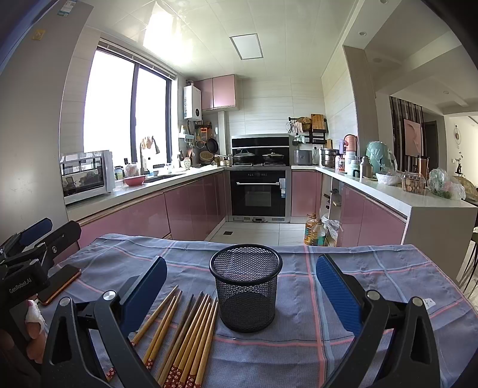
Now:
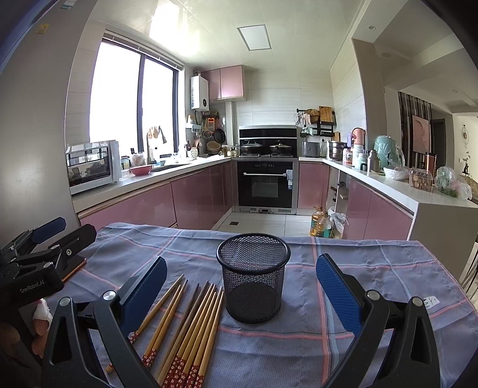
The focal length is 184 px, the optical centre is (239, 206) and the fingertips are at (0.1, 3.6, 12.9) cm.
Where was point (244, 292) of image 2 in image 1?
[238, 303]
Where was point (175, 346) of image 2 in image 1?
[171, 355]
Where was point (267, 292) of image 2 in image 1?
[261, 302]
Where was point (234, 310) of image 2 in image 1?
[228, 320]
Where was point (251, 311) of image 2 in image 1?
[245, 320]
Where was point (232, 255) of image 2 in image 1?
[225, 266]
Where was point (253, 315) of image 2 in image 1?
[248, 324]
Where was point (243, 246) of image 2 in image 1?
[236, 257]
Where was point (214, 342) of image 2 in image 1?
[210, 351]
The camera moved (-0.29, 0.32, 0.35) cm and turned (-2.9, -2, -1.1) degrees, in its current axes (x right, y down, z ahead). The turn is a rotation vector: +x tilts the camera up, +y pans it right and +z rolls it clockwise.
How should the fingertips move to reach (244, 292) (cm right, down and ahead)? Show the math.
Match in image 1: (238, 303)
Lens distortion: too large to triangulate
Depth by eye ≈ 19.8 cm
Right of the camera ≈ 0.5 cm
Down from the camera ≈ 10.1 cm
Offset = (right, down, depth) - fingertips = (0.5, 10.1, 19.8) - (0.1, 3.6, 12.9) = (0.4, 6.5, 6.9) cm
Between the fingers? no
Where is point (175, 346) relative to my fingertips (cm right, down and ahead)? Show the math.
Match in image 1: (171, 355)
Lens distortion: too large to triangulate
Depth by eye ≈ 16.5 cm
Right of the camera ≈ -7.9 cm
Down from the camera ≈ 16.9 cm
Offset = (right, down, depth) - fingertips = (-7.9, 16.9, 16.5) - (0.1, 3.6, 12.9) = (-8.0, 13.3, 3.6) cm
Between the fingers? no
